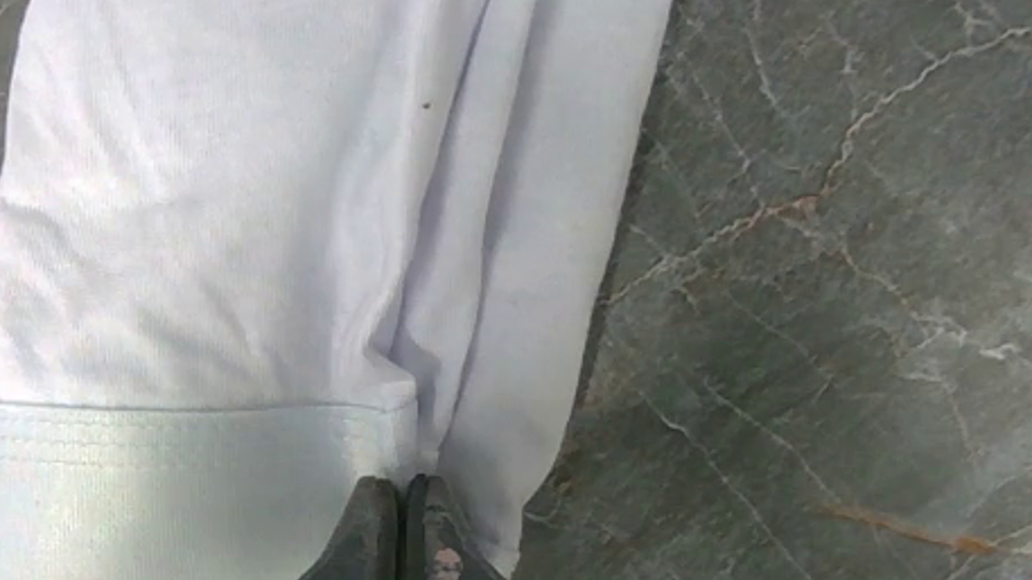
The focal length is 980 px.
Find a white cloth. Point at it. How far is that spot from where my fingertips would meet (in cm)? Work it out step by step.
Where the fingertips would meet: pixel (406, 502), depth: about 14.9 cm
White cloth: pixel (342, 39), depth: about 12.7 cm
Forward = object depth - fingertip depth = 12.7 - 14.9 = -2.2 cm
Right of the fingertips: about -0.8 cm
Down from the fingertips: about -6.3 cm
Distance = sqrt(forward^2 + right^2 + down^2) = sqrt((-2.2)^2 + (-0.8)^2 + (-6.3)^2) = 6.7 cm
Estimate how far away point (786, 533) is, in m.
0.136
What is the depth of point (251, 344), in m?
0.133
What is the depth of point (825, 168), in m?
0.129
